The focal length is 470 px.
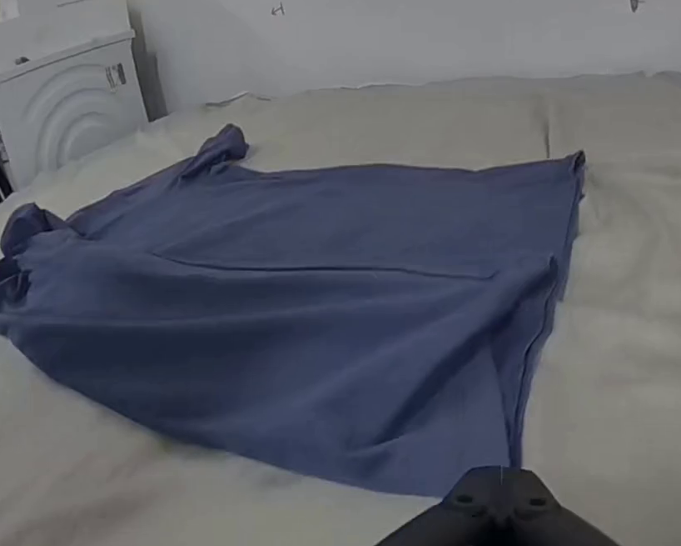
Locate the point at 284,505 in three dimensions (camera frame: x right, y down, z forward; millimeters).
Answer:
(-28, 93, 183)

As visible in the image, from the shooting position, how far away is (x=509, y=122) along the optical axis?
0.55 m

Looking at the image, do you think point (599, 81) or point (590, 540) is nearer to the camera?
point (590, 540)

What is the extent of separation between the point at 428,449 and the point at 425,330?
0.224 ft

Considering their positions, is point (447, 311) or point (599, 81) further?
point (599, 81)

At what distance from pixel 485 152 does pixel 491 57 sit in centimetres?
72.4

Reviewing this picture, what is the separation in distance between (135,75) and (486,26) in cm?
122.3

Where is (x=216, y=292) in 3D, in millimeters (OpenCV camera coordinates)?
(-80, 12, 303)

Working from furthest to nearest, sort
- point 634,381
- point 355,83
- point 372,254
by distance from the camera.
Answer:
point 355,83, point 372,254, point 634,381

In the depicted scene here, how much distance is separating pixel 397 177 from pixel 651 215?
0.668 feet

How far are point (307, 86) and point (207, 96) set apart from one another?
449 mm

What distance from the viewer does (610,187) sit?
335 millimetres

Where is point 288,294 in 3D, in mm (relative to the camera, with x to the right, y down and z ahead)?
(-32, 13, 288)

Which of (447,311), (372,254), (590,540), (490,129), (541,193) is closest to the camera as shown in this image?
(590,540)

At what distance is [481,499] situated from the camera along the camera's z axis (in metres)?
0.09

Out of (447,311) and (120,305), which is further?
(120,305)

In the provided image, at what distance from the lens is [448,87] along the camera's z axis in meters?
0.88

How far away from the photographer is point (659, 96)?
56.7 centimetres

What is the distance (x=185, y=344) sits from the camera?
0.27 metres

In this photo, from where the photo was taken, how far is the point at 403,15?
1.10 m

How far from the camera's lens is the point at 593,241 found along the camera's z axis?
28.0 centimetres

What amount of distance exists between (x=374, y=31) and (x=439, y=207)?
3.375ft

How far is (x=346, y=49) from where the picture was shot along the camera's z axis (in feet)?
4.04
